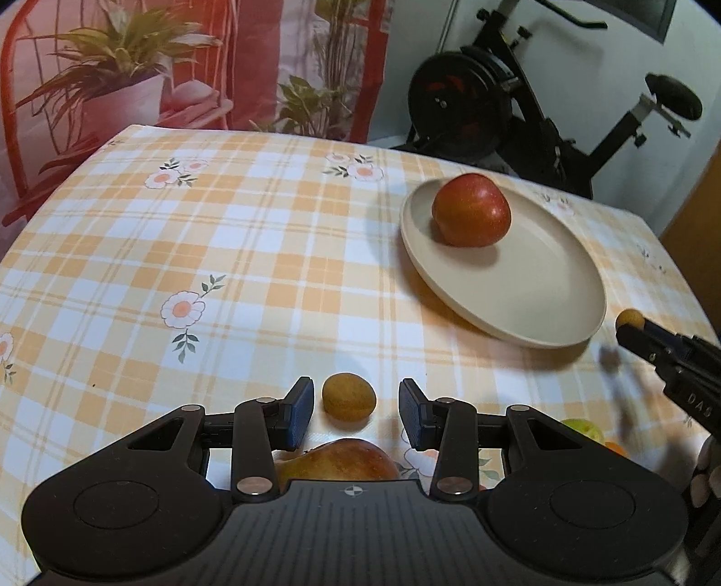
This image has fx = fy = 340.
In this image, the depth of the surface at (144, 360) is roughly 6.9 in.
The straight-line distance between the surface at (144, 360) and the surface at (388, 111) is 59.1 in.
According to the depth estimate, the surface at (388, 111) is 54.3 in from the camera.
